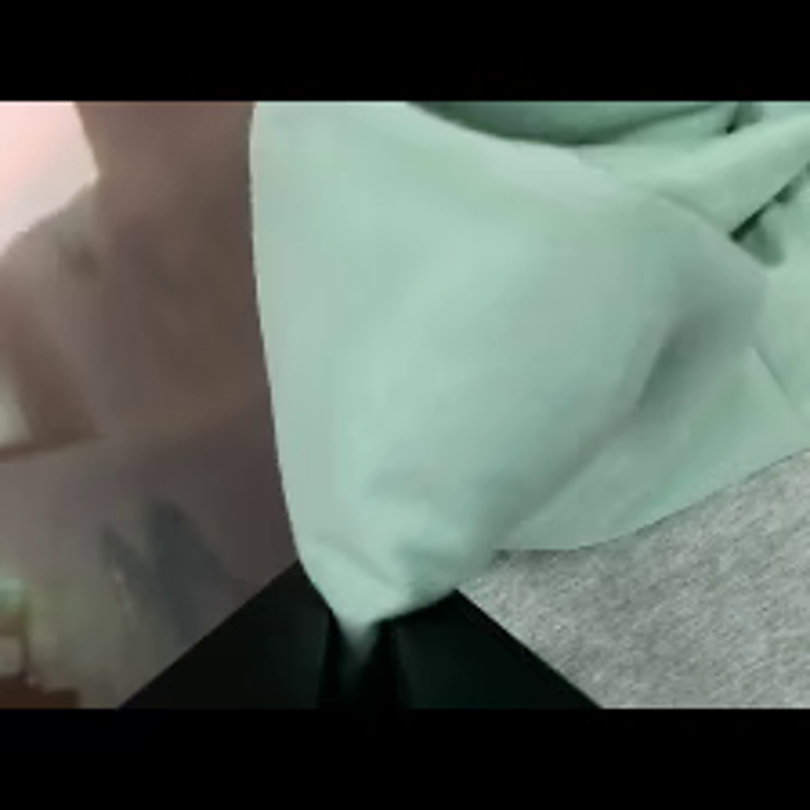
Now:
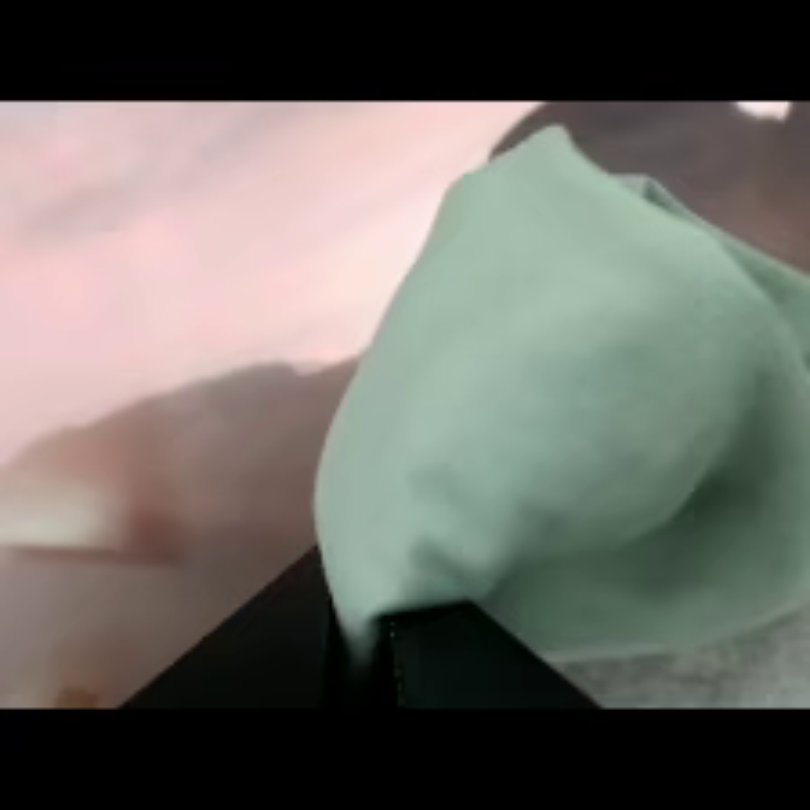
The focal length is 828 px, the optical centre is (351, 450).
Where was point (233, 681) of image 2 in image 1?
on the gripper
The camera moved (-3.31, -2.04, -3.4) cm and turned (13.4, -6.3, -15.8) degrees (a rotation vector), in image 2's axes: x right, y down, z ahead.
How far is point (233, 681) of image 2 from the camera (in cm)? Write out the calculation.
Same point in image 1: it moves with the camera, so can't triangulate
Depth ~ 13.1 cm
